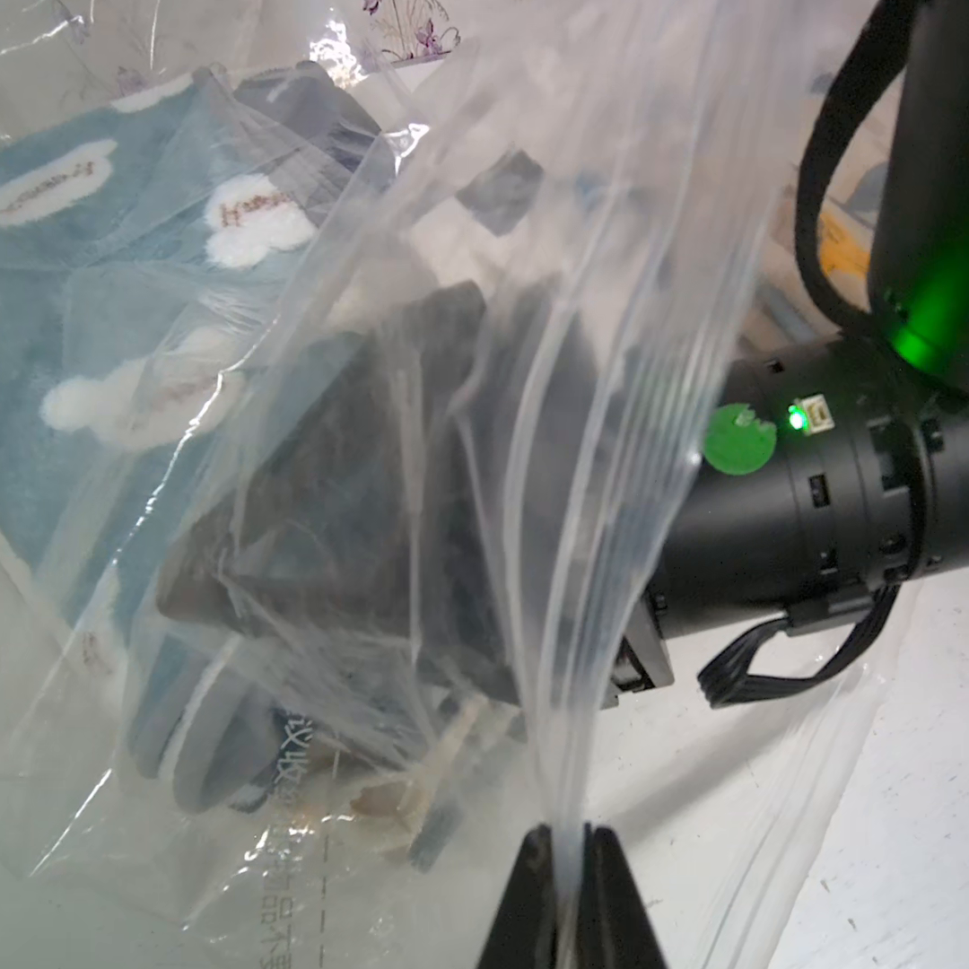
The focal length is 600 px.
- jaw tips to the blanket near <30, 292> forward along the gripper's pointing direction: 16.8 centimeters
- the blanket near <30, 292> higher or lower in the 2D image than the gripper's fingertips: higher
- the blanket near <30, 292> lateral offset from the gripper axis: 19.8 centimeters left
